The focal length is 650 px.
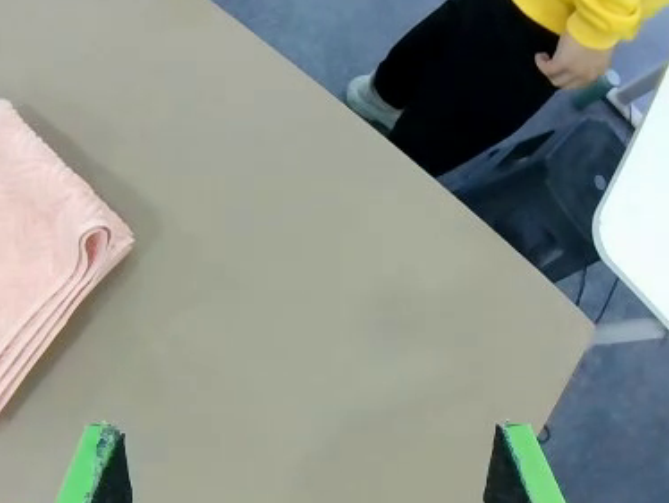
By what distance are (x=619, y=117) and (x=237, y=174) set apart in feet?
5.663

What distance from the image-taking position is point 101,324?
0.578 m

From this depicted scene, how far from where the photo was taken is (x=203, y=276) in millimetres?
614

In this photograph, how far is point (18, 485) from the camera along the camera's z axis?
52.6cm

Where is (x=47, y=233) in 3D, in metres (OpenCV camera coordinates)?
(-0.248, -0.017, 0.522)

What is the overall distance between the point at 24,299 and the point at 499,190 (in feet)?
3.812

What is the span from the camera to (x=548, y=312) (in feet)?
2.348

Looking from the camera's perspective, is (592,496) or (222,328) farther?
(592,496)

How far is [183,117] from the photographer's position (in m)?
0.638

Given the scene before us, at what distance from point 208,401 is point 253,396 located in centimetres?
4.3

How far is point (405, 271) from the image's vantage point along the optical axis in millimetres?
674

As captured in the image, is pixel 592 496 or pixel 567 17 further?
pixel 592 496

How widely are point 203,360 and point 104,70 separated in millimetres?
314

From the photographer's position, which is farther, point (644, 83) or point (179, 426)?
point (644, 83)

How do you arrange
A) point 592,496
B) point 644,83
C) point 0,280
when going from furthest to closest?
1. point 644,83
2. point 592,496
3. point 0,280

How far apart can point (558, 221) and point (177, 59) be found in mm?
946

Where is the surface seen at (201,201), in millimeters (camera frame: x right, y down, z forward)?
(-131, -50, 627)

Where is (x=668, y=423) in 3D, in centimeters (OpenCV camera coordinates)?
(105.7, 52.6, 180.0)

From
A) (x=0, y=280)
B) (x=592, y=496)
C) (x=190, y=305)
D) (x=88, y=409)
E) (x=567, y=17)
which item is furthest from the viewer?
(x=592, y=496)

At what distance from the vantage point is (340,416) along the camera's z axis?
0.625 meters

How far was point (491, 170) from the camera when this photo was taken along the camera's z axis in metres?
1.679

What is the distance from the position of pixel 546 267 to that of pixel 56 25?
47.15 inches

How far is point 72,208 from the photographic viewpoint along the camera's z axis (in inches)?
20.89
